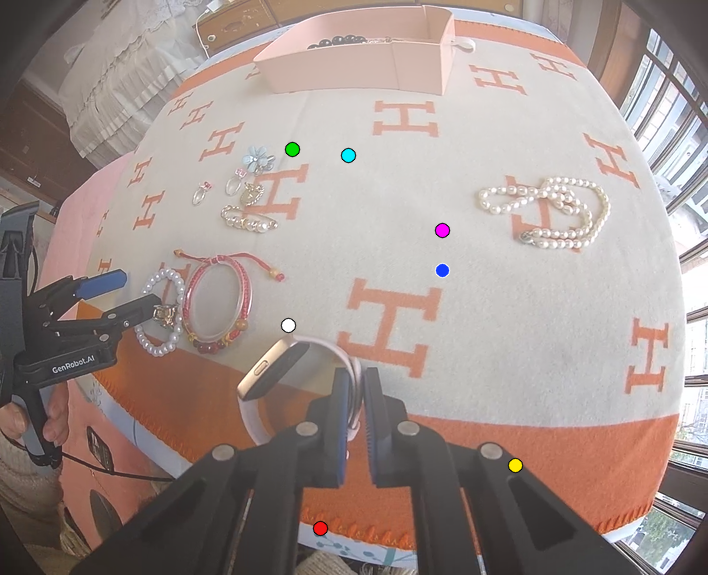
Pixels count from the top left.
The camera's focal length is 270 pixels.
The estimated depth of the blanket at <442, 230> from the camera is one hundred thirty-five millimetres.
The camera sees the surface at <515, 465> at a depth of fifty-one millimetres.
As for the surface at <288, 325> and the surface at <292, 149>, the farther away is the surface at <292, 149>.
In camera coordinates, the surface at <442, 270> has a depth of one hundred thirty-one millimetres.
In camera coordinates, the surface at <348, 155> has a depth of one hundred sixty millimetres.
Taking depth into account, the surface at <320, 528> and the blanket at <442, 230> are one hundred seventy-eight millimetres apart.
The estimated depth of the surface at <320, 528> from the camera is one hundred eleven millimetres.
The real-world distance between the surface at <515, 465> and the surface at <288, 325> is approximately one hundred twenty-five millimetres.
